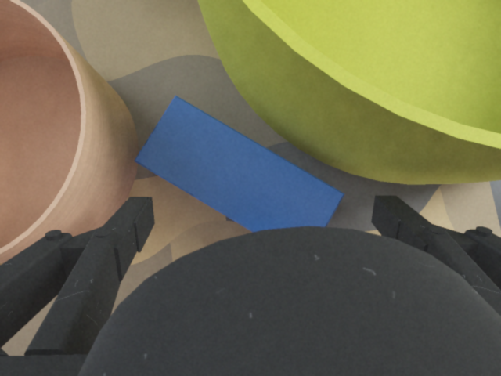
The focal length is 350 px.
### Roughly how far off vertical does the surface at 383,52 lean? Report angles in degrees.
90

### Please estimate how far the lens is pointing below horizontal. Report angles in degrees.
84

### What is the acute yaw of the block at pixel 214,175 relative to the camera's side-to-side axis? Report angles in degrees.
31

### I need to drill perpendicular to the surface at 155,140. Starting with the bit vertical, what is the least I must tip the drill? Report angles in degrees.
0

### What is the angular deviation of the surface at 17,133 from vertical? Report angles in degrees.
90

